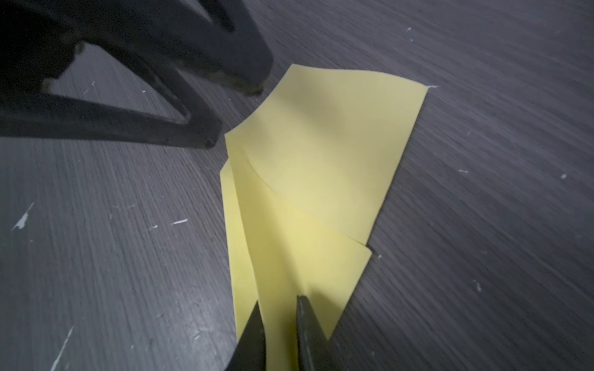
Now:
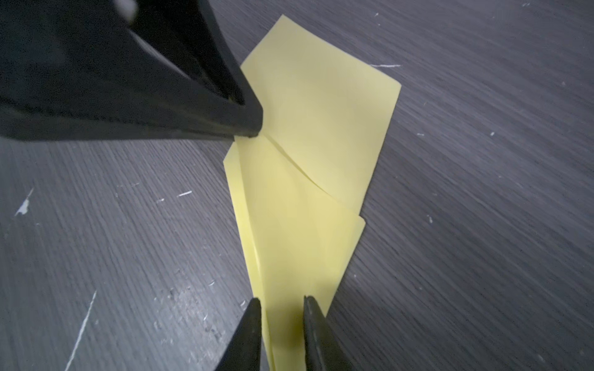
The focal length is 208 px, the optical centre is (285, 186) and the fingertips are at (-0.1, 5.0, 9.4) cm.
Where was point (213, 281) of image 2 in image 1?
[198, 334]
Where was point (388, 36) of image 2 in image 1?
[422, 53]
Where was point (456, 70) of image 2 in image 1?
[509, 93]
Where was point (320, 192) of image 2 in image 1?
[321, 226]
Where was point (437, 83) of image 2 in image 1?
[484, 109]
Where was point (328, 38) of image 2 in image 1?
[351, 56]
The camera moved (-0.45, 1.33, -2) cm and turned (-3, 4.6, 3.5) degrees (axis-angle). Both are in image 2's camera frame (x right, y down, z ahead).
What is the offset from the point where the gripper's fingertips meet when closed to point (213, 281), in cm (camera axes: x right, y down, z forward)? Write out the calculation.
In image 1: (198, 334)
Lens distortion: small
Without the rotation = (198, 334) rotated by (3, -4.6, -3.5) degrees = (190, 328)
Shift in y = 328 - 281 = 47 px
Pixels from centre = 328 - 186 = 142 px
Depth = (focal length * move down - pixels from centre * move ahead) / shift = (208 * 1.33 - 142 * (-2)) / 47 = (276.64 - (-284)) / 47 = 560.64 / 47 = 11.9 cm
Right of the camera: about -4.1 cm
Down from the camera: about 5.1 cm
From the fingertips = (right, down, depth) - fingertips = (-4.1, 5.1, 11.9) - (-0.1, 5.0, 9.4) = (-4.0, 0.1, 2.5) cm
Between the fingers? no
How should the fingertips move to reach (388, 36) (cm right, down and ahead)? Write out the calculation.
In image 1: (422, 53)
Lens distortion: small
Without the rotation = (422, 53) rotated by (3, -4.6, -3.5) degrees = (395, 36)
Shift in x = 395 - 388 = 7 px, too small to triangulate
Depth by eye: about 17.0 cm
Right of the camera: about 8.5 cm
Down from the camera: about -11.5 cm
From the fingertips = (right, down, depth) - fingertips = (8.5, -11.5, 17.0) - (-0.1, 5.0, 9.4) = (8.6, -16.5, 7.6) cm
Between the fingers? no
